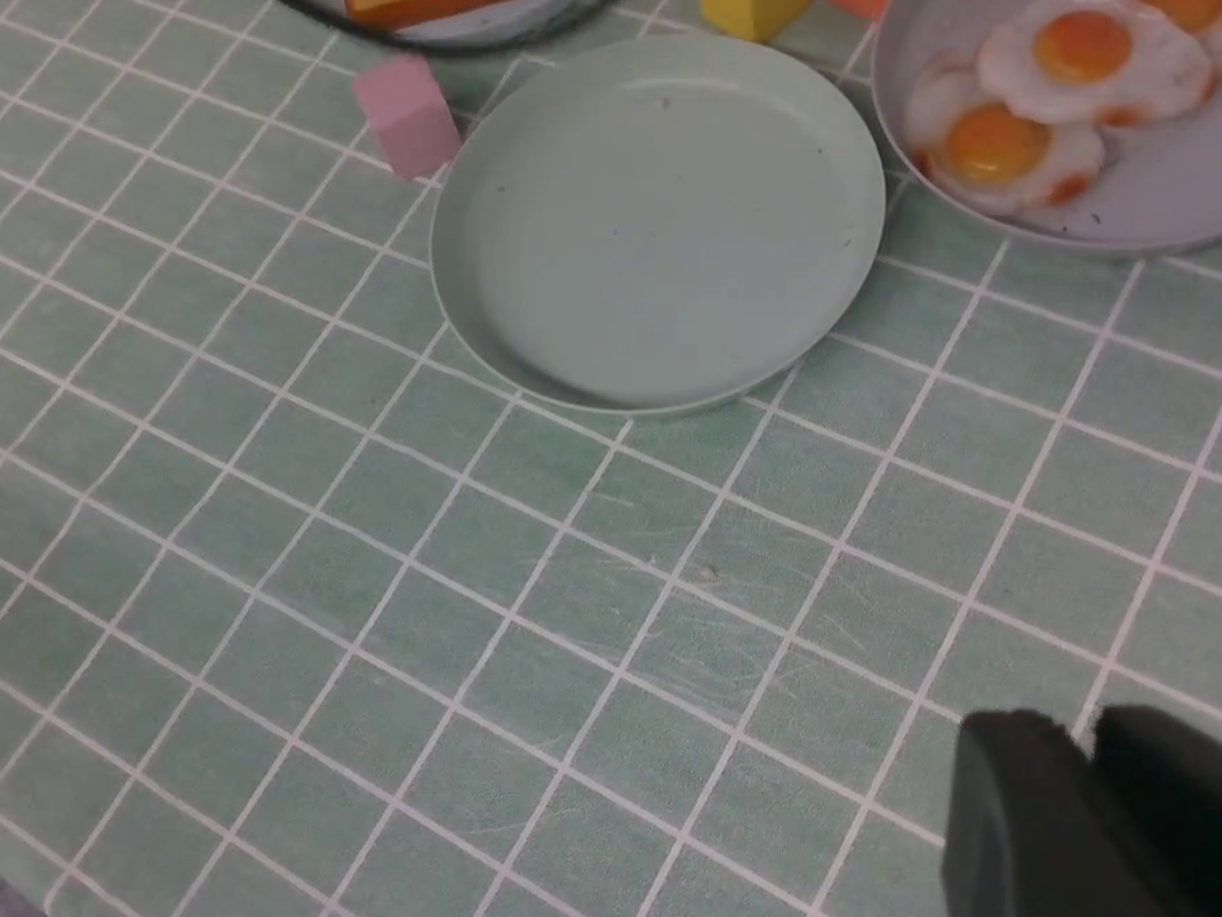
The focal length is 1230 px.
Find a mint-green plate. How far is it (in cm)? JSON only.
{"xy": [659, 222], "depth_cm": 54.4}
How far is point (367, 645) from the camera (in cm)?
48.9
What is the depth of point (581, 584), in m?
0.480
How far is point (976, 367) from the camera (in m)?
0.482
